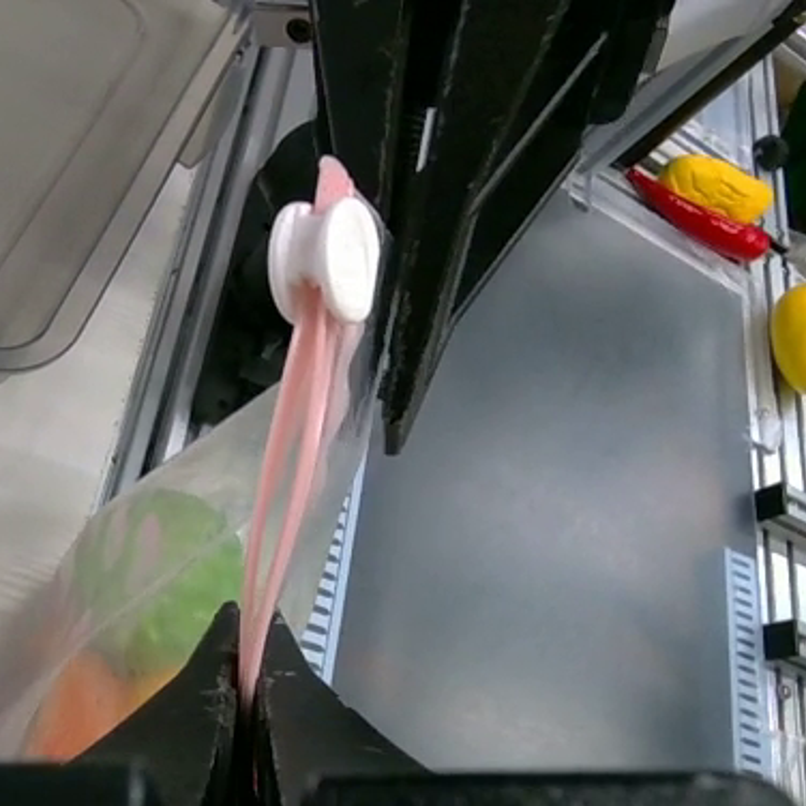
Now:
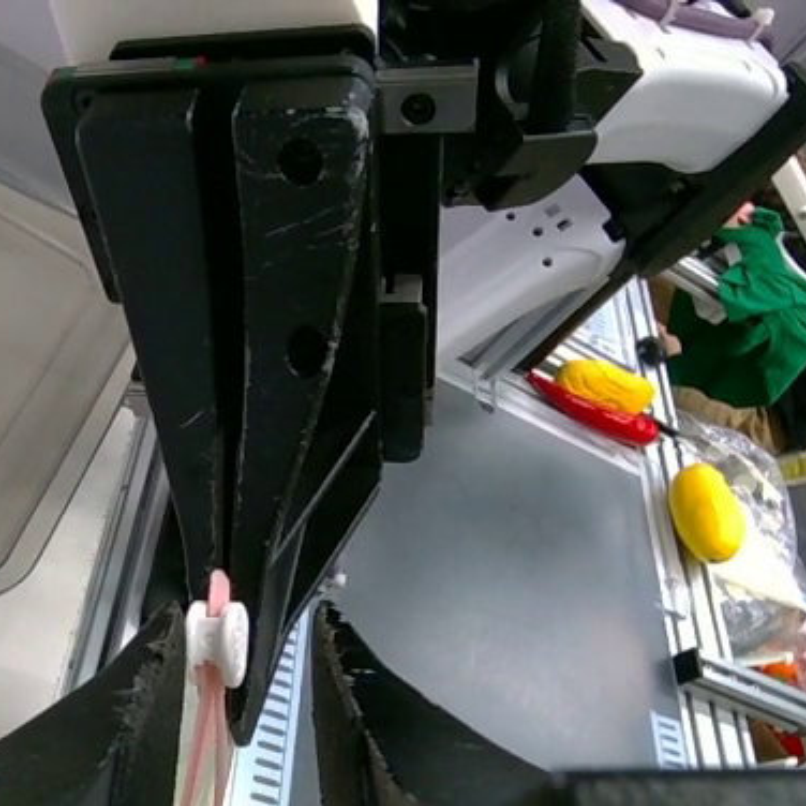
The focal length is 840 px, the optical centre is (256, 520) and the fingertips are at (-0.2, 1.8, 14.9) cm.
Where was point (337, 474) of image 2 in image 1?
[543, 124]
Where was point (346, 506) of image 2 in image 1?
[527, 191]
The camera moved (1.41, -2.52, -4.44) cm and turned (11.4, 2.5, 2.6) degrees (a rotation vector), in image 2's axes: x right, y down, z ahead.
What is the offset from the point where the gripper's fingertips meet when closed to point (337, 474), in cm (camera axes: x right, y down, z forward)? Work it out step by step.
Same point in image 1: (543, 124)
Lens distortion: small
Corrected for the turn = (543, 124) rotated by (-11.4, -2.5, -2.6) degrees = (471, 306)
Shift in y = 306 - 474 = -168 px
Pixels from centre = 306 - 520 = -214 px
Depth = (focal length · move down - pixels from centre · move ahead) / shift = (840 · (-2.52) - (-214) · (-4.44)) / (-168) = (-2116.8 - 950.16) / (-168) = -3066.96 / (-168) = 18.3 cm
Right of the camera = (x - centre x) · depth / focal length = (337 - 256) · 18.3 / 840 = 1.8 cm
Down from the camera = (y - centre y) · depth / focal length = (474 - 520) · 18.3 / 840 = -1.0 cm
Offset = (right, down, depth) - fingertips = (1.8, -1.0, 18.3) - (-0.2, 1.8, 14.9) = (2.0, -2.8, 3.4) cm
Between the fingers? no
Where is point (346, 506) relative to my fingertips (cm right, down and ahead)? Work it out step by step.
Same point in image 1: (527, 191)
Lens distortion: small
Corrected for the turn = (527, 191) rotated by (-11.4, -2.5, -2.6) degrees = (463, 365)
Shift in y = 365 - 506 = -141 px
Pixels from centre = 365 - 520 = -155 px
Depth = (focal length · move down - pixels from centre · move ahead) / shift = (840 · (-2.52) - (-155) · (-4.44)) / (-141) = (-2116.8 - 688.2) / (-141) = -2805 / (-141) = 19.9 cm
Right of the camera = (x - centre x) · depth / focal length = (346 - 256) · 19.9 / 840 = 2.1 cm
Down from the camera = (y - centre y) · depth / focal length = (506 - 520) · 19.9 / 840 = -0.3 cm
Offset = (right, down, depth) - fingertips = (2.1, -0.3, 19.9) - (-0.2, 1.8, 14.9) = (2.3, -2.1, 5.0) cm
Between the fingers? no
